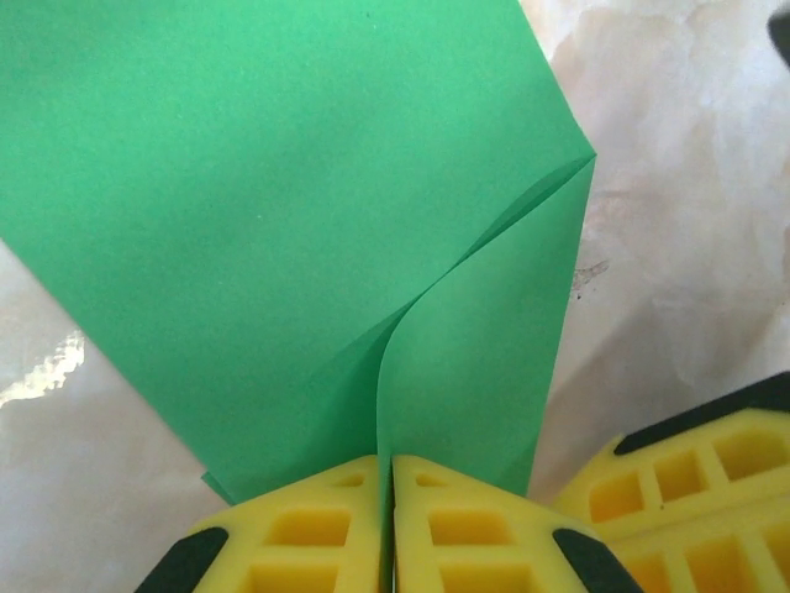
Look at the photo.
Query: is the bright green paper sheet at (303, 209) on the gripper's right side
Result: No.
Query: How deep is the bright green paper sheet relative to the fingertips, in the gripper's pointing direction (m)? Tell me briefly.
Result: 0.010 meters from the fingertips.
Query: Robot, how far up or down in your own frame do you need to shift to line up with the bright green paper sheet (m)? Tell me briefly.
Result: Should be 0.050 meters up.
